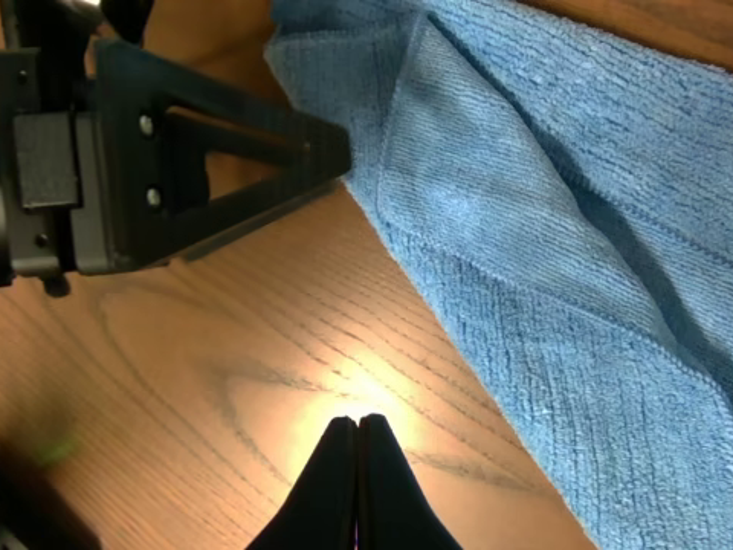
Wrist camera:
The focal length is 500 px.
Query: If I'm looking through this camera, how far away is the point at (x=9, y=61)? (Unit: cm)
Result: Approximately 13.3 cm.
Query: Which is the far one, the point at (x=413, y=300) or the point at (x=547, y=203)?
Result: The point at (x=413, y=300).
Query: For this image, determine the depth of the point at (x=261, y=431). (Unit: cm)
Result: Approximately 28.0 cm.
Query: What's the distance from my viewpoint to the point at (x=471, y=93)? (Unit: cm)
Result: Approximately 20.4 cm.
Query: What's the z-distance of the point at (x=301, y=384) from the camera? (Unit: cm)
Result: Approximately 26.9 cm.
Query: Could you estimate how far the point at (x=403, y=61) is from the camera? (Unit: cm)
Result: Approximately 21.5 cm.
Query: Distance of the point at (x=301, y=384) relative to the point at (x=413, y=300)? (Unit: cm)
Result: Approximately 7.9 cm.
